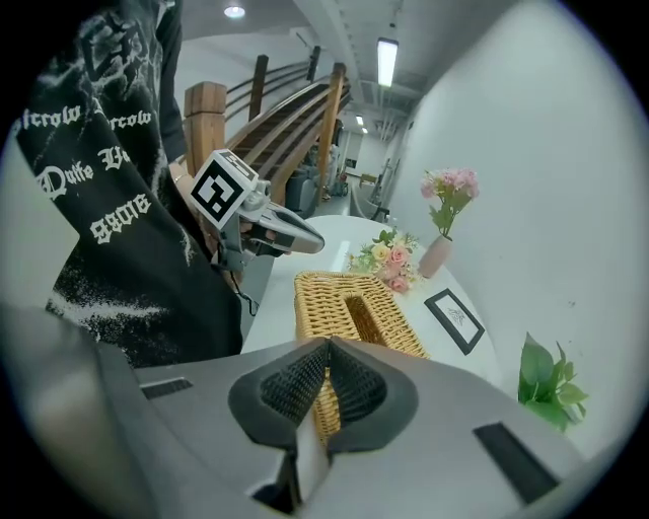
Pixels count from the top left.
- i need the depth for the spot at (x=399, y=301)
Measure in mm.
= 330
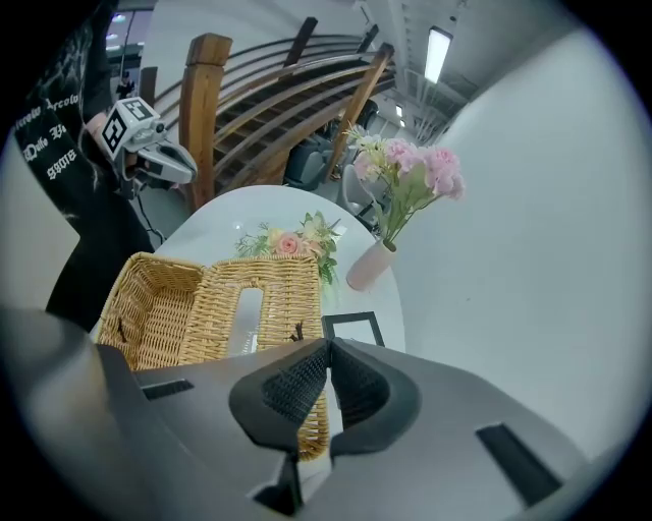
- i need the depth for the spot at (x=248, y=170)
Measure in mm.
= 1128
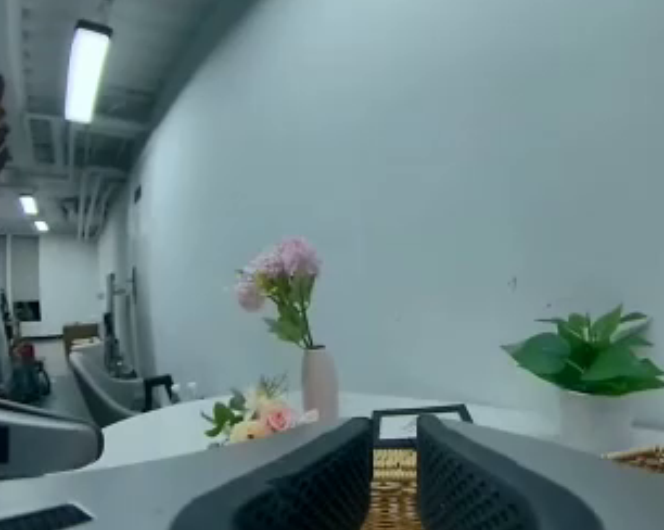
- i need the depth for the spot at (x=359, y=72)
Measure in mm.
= 736
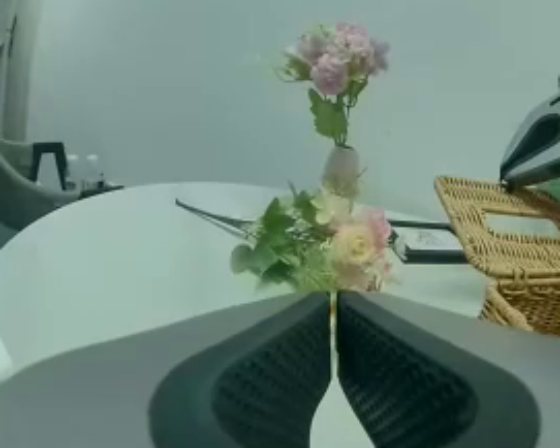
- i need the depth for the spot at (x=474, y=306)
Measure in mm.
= 338
